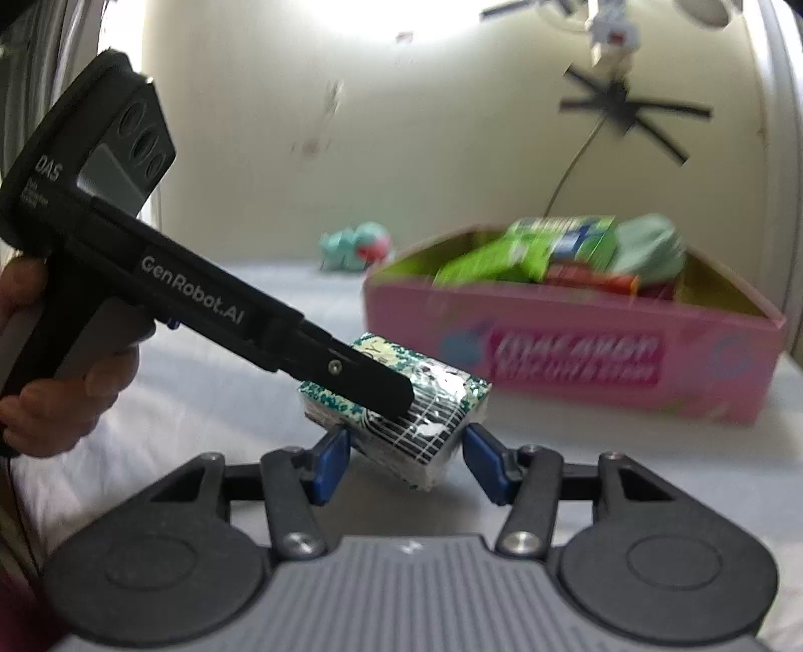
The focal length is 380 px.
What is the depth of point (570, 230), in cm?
34.5
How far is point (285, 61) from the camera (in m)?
0.52
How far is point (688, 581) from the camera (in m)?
0.04
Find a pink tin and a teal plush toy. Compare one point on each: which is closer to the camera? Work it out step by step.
Pink tin: pixel (701, 354), depth ≈ 17.7 cm
Teal plush toy: pixel (350, 250), depth ≈ 56.2 cm
Depths: 17.7 < 56.2
Closer: pink tin
